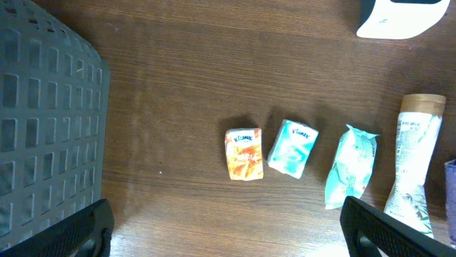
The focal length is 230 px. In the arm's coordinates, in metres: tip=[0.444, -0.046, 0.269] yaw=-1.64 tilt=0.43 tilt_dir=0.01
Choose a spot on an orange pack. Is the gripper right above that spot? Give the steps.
Orange pack: at (243, 138)
Going straight down, the gripper lands at: (234, 147)
Error right in the image ≈ 0.012 m
Error up in the image ≈ 0.014 m
Image right, in the arm's axes = (cos(yaw), sin(yaw)) = (cos(-1.64), sin(-1.64)) = (-0.069, -0.998)
Image up, in the arm's axes = (-sin(yaw), cos(yaw)) = (0.998, -0.069)
Move = error right × image right + error up × image up = 0.012 × (-0.069, -0.998) + 0.014 × (0.998, -0.069) = (0.013, -0.013) m
Target = tip + move = (0.444, -0.046) + (0.013, -0.013) = (0.457, -0.059) m
Length of the move = √(0.013² + (-0.013)²) = 0.018 m
Lined up (within 0.02 m)? 0.018 < 0.02, so yes
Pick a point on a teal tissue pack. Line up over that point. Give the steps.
Teal tissue pack: at (296, 135)
Going straight down, the gripper lands at: (234, 147)
Error right in the image ≈ 0.090 m
Error up in the image ≈ 0.019 m
Image right, in the arm's axes = (cos(yaw), sin(yaw)) = (cos(-1.64), sin(-1.64)) = (-0.069, -0.998)
Image up, in the arm's axes = (-sin(yaw), cos(yaw)) = (0.998, -0.069)
Move = error right × image right + error up × image up = 0.090 × (-0.069, -0.998) + 0.019 × (0.998, -0.069) = (0.013, -0.091) m
Target = tip + move = (0.444, -0.046) + (0.013, -0.091) = (0.457, -0.137) m
Length of the move = √(0.013² + (-0.091)²) = 0.092 m
Lined up already (within 0.02 m)? 0.092 ≥ 0.02, so no
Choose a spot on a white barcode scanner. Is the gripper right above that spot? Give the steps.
White barcode scanner: at (395, 18)
Going straight down, the gripper lands at: (234, 147)
Error right in the image ≈ 0.209 m
Error up in the image ≈ 0.175 m
Image right, in the arm's axes = (cos(yaw), sin(yaw)) = (cos(-1.64), sin(-1.64)) = (-0.069, -0.998)
Image up, in the arm's axes = (-sin(yaw), cos(yaw)) = (0.998, -0.069)
Move = error right × image right + error up × image up = 0.209 × (-0.069, -0.998) + 0.175 × (0.998, -0.069) = (0.160, -0.221) m
Target = tip + move = (0.444, -0.046) + (0.160, -0.221) = (0.604, -0.267) m
Length of the move = √(0.160² + (-0.221)²) = 0.273 m
Lined up (within 0.02 m)? 0.273 ≥ 0.02, so no
